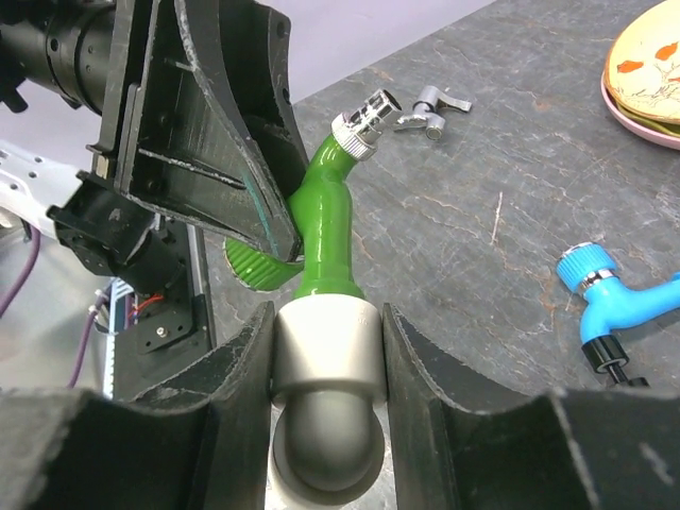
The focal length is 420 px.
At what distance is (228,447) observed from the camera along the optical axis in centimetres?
7.0

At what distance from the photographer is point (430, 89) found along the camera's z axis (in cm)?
51.6

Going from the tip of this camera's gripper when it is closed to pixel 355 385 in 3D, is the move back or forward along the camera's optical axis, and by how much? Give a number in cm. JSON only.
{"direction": "back", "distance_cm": 3.1}

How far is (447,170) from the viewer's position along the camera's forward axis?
46.4cm

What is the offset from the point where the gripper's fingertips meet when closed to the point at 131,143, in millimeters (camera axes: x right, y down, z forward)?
(-86, -68, 27)

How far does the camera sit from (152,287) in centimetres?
47.2

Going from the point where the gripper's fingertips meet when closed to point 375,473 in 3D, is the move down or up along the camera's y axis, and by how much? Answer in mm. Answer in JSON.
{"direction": "down", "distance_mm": 42}

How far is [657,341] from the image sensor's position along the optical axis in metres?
0.30

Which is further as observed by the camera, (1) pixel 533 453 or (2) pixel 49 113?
(2) pixel 49 113

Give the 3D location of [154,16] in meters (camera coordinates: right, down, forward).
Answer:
(-0.070, -0.092, 0.158)

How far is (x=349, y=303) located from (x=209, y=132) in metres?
0.10

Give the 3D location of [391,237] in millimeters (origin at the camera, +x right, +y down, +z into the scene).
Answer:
(56, -19, 436)

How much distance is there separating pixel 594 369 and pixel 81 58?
0.35 m

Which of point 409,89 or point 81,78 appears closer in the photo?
point 81,78

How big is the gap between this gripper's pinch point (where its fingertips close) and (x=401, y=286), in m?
0.26

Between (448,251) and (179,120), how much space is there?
0.29 metres

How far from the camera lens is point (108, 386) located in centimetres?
44.1

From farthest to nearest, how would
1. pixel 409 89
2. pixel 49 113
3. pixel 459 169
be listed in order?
1. pixel 49 113
2. pixel 409 89
3. pixel 459 169

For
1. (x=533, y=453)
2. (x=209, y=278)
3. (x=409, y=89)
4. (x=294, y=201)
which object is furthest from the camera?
(x=409, y=89)

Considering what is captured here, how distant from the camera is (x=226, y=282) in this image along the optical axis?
1.566 feet

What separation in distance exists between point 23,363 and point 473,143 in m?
0.61

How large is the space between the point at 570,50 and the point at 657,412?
611mm

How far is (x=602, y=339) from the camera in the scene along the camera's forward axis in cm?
28.2

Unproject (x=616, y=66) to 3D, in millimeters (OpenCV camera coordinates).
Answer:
(278, -189, 410)

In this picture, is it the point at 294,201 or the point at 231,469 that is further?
the point at 294,201

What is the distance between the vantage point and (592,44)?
50.6 cm

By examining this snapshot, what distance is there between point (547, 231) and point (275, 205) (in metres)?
0.30
